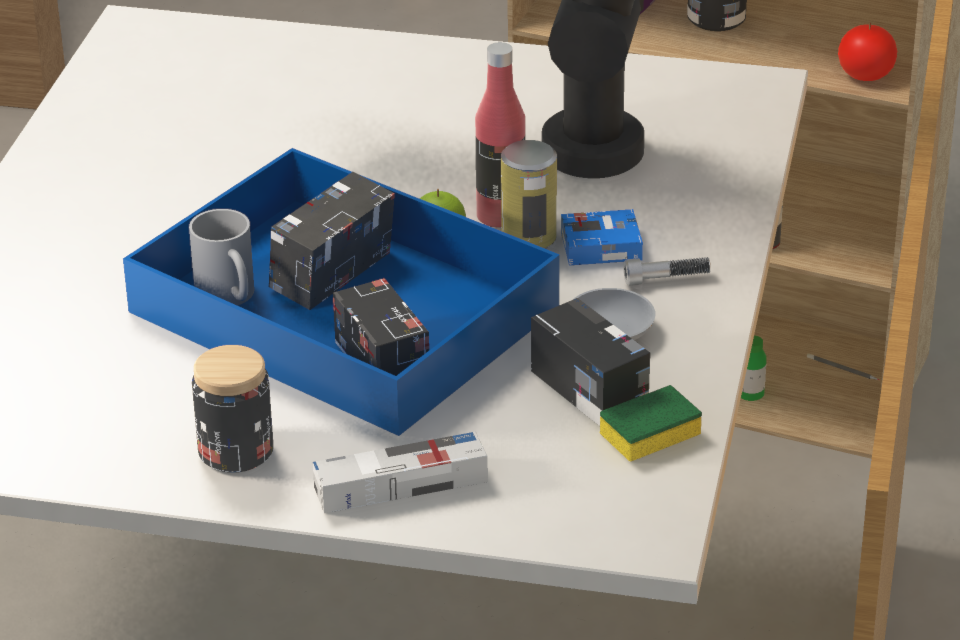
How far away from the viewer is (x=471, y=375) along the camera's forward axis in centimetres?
293.4

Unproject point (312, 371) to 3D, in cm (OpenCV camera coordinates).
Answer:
(-18.4, 5.7, 289.0)

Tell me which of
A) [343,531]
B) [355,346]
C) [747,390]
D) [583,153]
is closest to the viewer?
[343,531]

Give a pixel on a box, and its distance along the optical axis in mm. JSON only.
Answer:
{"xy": [378, 327], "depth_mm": 2893}

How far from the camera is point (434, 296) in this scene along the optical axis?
3.06 m

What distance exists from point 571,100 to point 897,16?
884 mm

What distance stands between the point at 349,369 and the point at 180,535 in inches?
10.27

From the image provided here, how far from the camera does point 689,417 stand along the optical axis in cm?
282.3

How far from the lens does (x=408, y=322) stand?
9.514 ft

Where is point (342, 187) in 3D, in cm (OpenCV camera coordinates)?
(-16.1, -15.6, 308.5)

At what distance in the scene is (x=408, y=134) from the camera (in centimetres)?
336.9

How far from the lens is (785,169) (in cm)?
329.1

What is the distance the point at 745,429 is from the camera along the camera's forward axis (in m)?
4.17

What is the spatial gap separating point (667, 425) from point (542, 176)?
1.345 feet

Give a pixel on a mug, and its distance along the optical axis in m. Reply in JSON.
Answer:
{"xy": [222, 255], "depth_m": 3.008}

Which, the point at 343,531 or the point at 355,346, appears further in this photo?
the point at 355,346

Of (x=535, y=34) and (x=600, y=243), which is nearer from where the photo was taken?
(x=600, y=243)

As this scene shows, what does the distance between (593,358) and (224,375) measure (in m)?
0.40

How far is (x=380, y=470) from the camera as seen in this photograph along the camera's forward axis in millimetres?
2744
